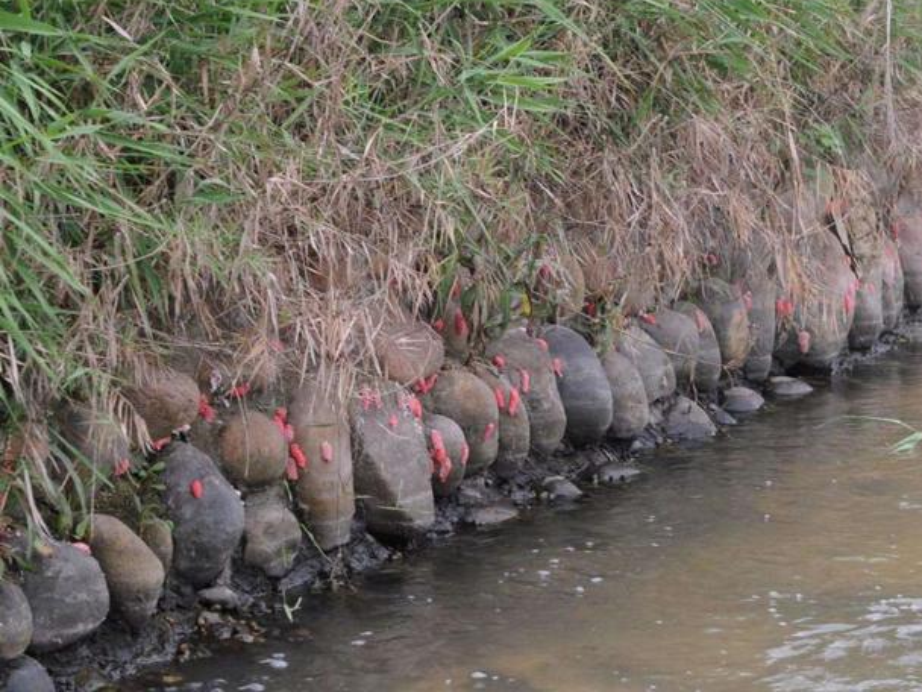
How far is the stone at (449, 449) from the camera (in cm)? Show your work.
Edge pixels: (433, 413), (446, 496)
Physical size ≈ 24.8 cm
Apparent size = sqrt((446 - 433)^2 + (496 - 413)^2) = 84 px
Focal length ≈ 3000 px
Distance = focal length * physical size / apparent size = 3000 * 24.8 / 84 = 885.7 cm
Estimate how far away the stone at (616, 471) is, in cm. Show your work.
Edge pixels: (597, 473), (641, 473)
Physical size ≈ 14.8 cm
Apparent size = 641 - 597 = 44 px
Distance = focal length * physical size / apparent size = 3000 * 14.8 / 44 = 1009.1 cm
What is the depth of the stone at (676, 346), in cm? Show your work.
Edge pixels: (651, 313), (693, 383)
Physical size ≈ 29.6 cm
Apparent size = sqrt((693 - 651)^2 + (383 - 313)^2) = 82 px
Distance = focal length * physical size / apparent size = 3000 * 29.6 / 82 = 1082.9 cm
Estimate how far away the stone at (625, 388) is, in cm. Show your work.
Edge pixels: (618, 351), (629, 439)
Physical size ≈ 30.4 cm
Apparent size = sqrt((629 - 618)^2 + (439 - 351)^2) = 89 px
Distance = focal length * physical size / apparent size = 3000 * 30.4 / 89 = 1024.7 cm
